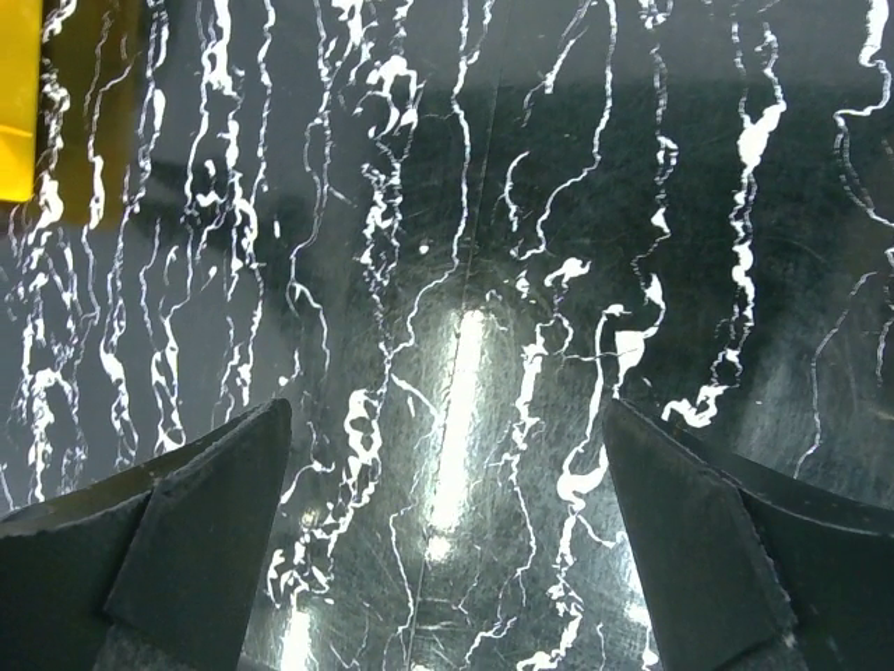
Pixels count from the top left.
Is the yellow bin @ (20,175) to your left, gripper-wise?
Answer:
yes
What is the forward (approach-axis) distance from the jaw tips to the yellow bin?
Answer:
285 millimetres
